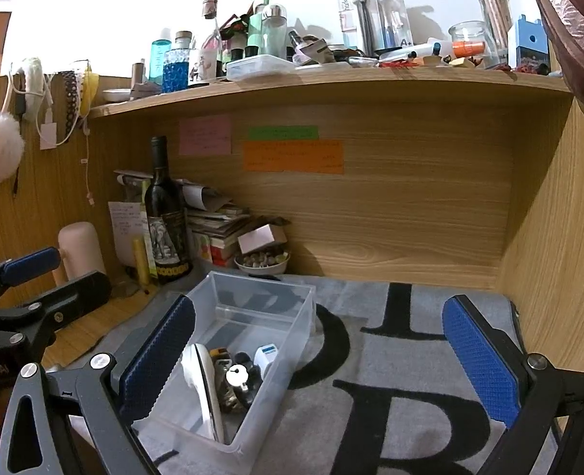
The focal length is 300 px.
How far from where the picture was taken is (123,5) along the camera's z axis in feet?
1.995

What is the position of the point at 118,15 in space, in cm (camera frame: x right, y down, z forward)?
(-57.7, -68.0, 62.6)

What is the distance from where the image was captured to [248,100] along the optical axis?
42.2 cm

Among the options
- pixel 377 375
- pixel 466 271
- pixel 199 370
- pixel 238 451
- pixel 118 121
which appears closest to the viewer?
pixel 238 451

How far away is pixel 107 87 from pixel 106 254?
13.81 inches

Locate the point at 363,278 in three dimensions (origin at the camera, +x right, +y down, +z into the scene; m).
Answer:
(0.142, 0.082, 0.577)

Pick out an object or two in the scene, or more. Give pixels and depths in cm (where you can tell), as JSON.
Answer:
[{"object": "small bowl", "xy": [261, 263], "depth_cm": 54.0}, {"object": "clear plastic bin", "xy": [277, 306]}, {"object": "dark wine bottle", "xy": [165, 214], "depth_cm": 47.1}, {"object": "white plug adapter", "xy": [266, 354], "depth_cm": 31.9}]

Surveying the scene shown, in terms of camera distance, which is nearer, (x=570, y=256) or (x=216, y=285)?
(x=570, y=256)

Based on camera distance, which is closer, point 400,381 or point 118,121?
point 400,381

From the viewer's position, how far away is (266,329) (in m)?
0.423

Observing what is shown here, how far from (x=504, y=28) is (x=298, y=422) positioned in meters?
0.589

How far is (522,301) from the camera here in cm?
33.5

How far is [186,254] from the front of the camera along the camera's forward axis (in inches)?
20.47

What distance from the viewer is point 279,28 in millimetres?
386

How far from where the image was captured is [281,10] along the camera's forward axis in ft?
1.222

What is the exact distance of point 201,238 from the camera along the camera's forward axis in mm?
551

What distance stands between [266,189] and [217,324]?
0.289 metres

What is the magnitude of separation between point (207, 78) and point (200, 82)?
0.040 feet
